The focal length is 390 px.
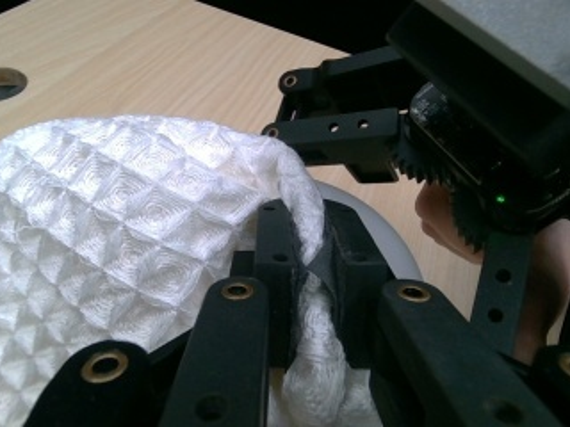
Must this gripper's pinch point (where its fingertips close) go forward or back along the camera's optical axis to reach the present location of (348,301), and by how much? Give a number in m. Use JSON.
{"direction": "back", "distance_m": 0.037}

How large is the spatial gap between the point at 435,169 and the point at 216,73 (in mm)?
310

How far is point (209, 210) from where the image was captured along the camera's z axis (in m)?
0.095

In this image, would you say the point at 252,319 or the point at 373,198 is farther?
the point at 373,198

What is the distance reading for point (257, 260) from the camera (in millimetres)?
76

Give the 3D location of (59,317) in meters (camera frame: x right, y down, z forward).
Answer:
(-0.058, 0.027, 0.096)

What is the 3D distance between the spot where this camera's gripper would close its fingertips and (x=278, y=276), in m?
0.039

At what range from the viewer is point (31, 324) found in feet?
0.325

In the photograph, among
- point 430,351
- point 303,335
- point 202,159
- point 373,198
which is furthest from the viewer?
point 373,198

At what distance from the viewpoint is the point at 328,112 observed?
0.149 meters

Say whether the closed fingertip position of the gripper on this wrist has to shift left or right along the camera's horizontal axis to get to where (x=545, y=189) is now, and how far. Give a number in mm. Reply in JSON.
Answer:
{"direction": "right", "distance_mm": 57}

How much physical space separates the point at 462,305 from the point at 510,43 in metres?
0.234

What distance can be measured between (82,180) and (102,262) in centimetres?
2.2

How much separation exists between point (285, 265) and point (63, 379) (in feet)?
0.134

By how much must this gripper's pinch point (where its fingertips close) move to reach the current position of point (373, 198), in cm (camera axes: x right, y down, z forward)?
(6.4, -1.9, 19.4)

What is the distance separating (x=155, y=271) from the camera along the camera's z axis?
91mm

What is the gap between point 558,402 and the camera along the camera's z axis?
0.173ft

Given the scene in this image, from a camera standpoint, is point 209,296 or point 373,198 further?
point 373,198

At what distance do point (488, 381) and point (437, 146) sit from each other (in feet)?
0.243

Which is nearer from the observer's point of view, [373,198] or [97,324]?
[97,324]

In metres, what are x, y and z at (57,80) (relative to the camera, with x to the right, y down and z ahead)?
(-0.202, -0.118, 0.334)

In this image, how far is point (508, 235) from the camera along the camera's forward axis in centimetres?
10.0

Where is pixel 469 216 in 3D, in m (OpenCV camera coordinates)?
(0.051, 0.001, 0.109)

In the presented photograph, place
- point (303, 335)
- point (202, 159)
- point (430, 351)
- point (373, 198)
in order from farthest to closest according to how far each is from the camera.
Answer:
point (373, 198) > point (202, 159) > point (303, 335) > point (430, 351)

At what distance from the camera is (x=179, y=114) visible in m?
0.332

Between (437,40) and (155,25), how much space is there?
0.416 meters

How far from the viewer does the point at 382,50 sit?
0.128 m
